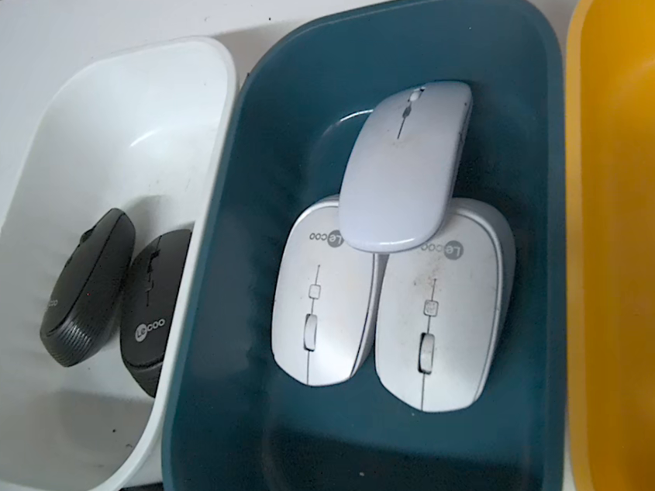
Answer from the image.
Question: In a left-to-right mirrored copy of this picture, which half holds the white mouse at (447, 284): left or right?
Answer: left

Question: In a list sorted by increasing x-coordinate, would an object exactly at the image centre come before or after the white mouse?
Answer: before

